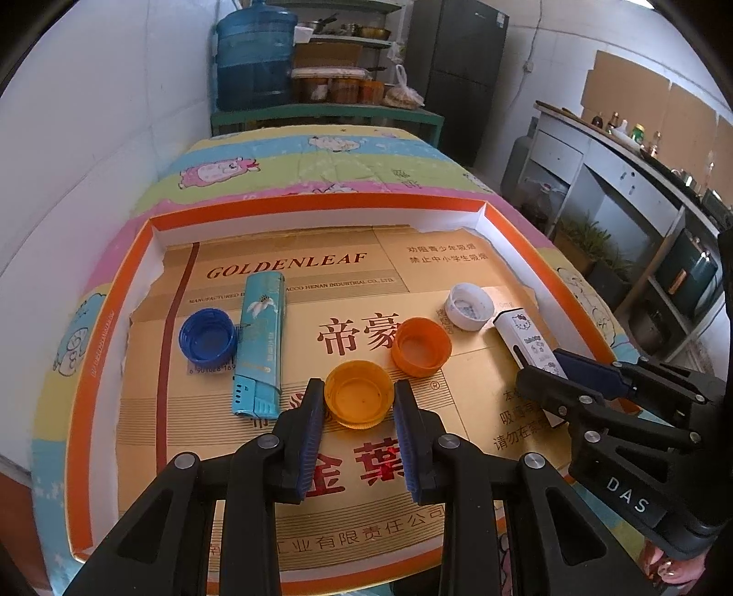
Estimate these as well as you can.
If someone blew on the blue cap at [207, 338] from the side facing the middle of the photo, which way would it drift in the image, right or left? Left
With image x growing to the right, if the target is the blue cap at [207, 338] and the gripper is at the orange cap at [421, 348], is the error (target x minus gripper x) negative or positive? Negative
